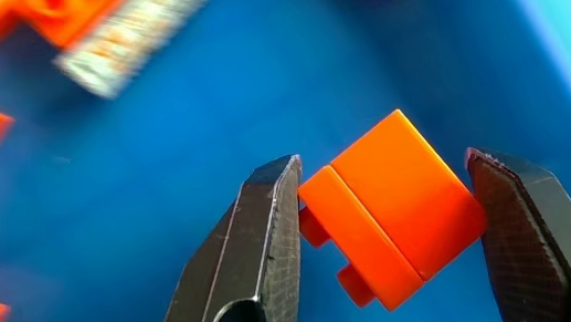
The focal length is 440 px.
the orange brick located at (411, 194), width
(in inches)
0.7

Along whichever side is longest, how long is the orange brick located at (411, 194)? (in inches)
1.3

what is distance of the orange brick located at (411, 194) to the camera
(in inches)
3.7

